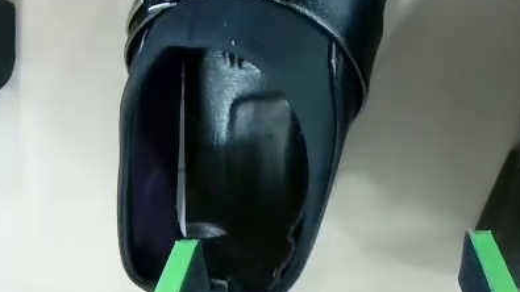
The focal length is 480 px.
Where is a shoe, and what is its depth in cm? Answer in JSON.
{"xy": [256, 20], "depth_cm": 11.9}
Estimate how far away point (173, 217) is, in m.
0.163
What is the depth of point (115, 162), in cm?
23.7
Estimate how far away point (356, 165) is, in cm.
22.7
